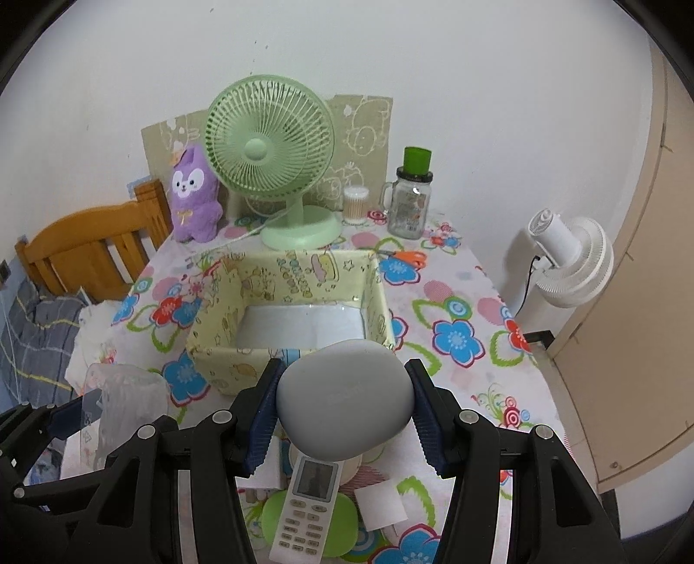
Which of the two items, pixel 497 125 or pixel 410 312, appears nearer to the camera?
pixel 410 312

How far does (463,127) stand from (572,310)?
1.088m

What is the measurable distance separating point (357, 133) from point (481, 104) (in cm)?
31.6

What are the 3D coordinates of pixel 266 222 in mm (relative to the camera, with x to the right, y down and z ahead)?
(-170, -162, 550)

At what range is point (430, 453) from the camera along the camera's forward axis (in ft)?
0.238

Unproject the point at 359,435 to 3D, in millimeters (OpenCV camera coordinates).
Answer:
(5, 50, 88)

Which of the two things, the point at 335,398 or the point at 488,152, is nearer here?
the point at 335,398

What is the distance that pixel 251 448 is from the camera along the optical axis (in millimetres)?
67

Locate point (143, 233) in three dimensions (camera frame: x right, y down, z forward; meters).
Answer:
(-0.584, -0.185, 0.595)

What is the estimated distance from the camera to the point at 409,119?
0.488 meters

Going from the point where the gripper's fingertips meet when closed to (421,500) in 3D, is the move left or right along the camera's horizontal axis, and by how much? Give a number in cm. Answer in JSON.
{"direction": "right", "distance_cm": 7.5}

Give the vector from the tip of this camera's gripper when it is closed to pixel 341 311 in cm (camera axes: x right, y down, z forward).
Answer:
(-0.6, -1.6, 24.7)

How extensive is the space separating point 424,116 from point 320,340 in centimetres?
52.6

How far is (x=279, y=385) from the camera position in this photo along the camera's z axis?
10.0 cm

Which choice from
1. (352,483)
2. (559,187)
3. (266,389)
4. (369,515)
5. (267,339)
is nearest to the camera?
(266,389)

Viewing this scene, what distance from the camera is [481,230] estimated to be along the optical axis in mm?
702

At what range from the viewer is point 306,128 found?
0.311 meters

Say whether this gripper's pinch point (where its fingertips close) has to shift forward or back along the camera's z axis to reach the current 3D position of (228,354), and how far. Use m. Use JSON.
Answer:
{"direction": "forward", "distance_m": 0.087}

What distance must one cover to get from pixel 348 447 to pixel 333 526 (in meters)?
0.184

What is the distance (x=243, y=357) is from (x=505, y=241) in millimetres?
822

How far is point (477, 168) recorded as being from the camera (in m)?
0.571

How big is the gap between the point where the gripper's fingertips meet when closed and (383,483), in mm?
157

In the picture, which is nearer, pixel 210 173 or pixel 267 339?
pixel 267 339

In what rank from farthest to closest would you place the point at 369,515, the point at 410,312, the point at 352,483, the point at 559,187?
the point at 559,187 > the point at 410,312 > the point at 352,483 > the point at 369,515

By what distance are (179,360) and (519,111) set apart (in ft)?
2.898

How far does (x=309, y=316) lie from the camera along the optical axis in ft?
1.204

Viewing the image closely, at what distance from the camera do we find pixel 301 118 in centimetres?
29.8
